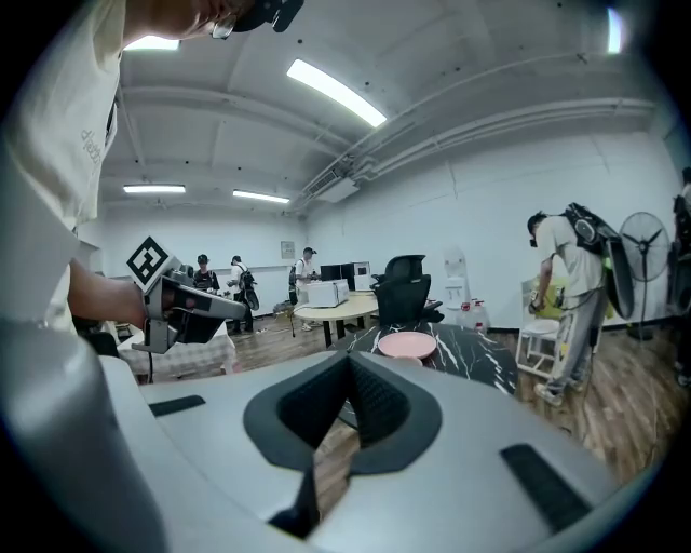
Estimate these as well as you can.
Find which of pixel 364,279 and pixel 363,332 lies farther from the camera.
pixel 364,279

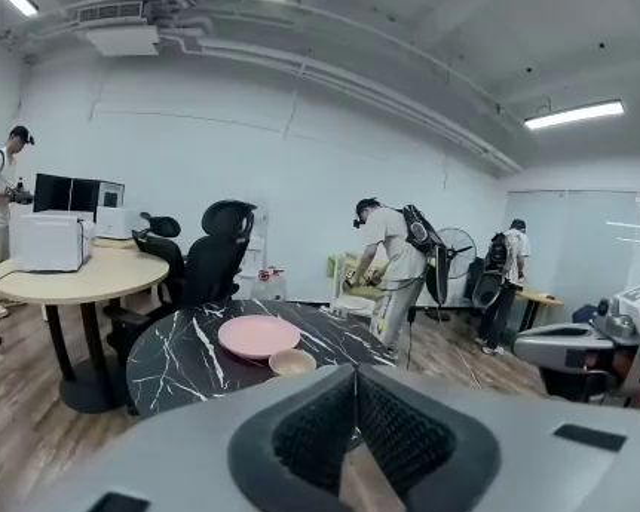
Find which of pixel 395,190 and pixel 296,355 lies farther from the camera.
pixel 395,190

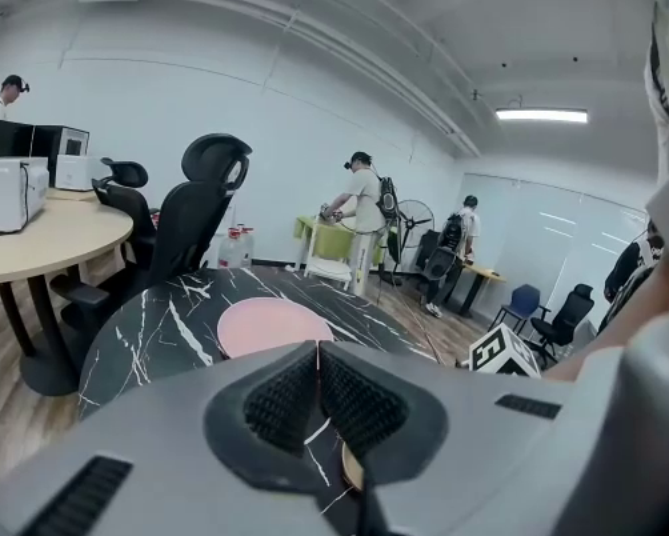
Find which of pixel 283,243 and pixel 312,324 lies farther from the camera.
pixel 283,243

